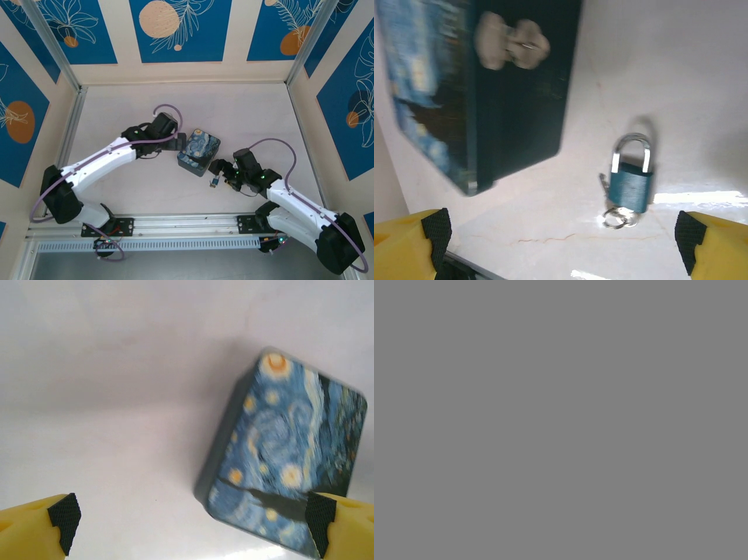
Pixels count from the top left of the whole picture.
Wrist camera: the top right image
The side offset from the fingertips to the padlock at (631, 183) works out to 4 cm right.
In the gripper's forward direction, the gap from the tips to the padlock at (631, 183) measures 4 cm.
